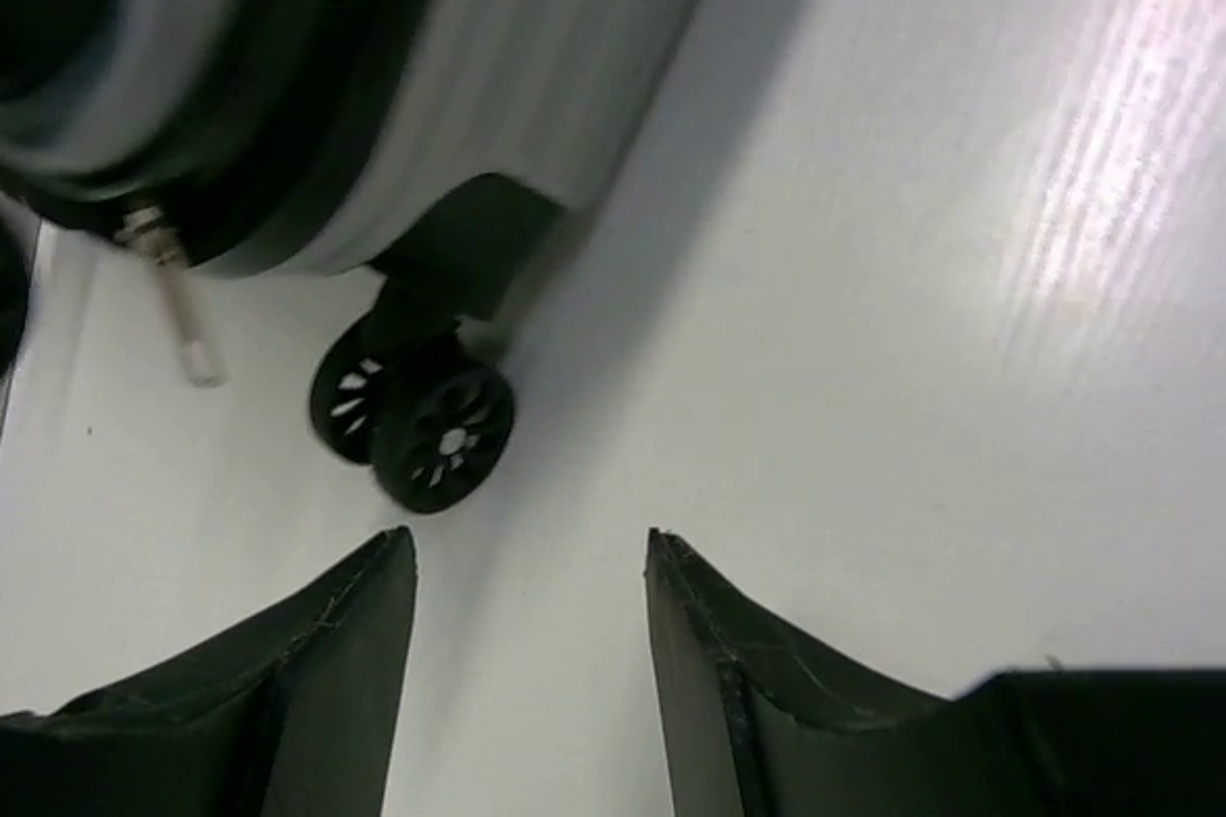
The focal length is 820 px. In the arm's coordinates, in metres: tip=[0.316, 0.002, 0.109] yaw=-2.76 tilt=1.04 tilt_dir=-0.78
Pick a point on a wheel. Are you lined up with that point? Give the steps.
Wheel: at (449, 407)
Where the gripper would land if lowered vertically: (743, 531)
Offset right in the image ≈ -0.083 m
Offset up in the image ≈ 0.039 m
Image right, in the arm's axes = (cos(yaw), sin(yaw)) = (cos(-2.76), sin(-2.76)) = (-0.928, -0.372)
Image up, in the arm's axes = (-sin(yaw), cos(yaw)) = (0.372, -0.928)
Move = offset right · image right + offset up · image up = -0.083 · (-0.928, -0.372) + 0.039 · (0.372, -0.928) = (0.092, -0.005) m
Goal = tip + move = (0.316, 0.002) + (0.092, -0.005) = (0.408, -0.003) m
Distance to move = √(0.092² + (-0.005)²) = 0.092 m
Lined up (within 0.02 m)? 0.092 ≥ 0.02, so no
